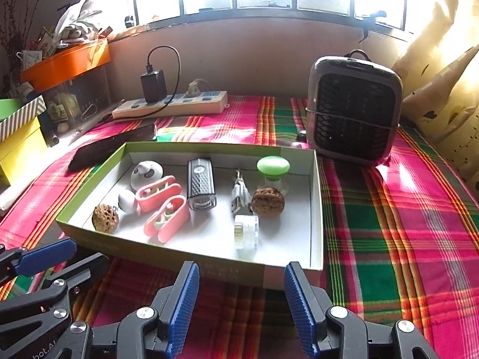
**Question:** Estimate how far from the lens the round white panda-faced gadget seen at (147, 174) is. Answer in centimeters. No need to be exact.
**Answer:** about 25 cm

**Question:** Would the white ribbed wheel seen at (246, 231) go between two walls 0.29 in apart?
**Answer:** nope

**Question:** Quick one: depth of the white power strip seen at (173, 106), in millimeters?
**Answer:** about 417 mm

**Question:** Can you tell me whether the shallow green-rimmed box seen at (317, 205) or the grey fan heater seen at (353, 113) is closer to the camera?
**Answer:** the shallow green-rimmed box

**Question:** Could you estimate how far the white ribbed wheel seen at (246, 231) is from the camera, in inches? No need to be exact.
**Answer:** about 7 in

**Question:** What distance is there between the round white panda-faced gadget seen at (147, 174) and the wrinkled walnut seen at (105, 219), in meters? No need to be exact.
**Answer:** about 0.07 m

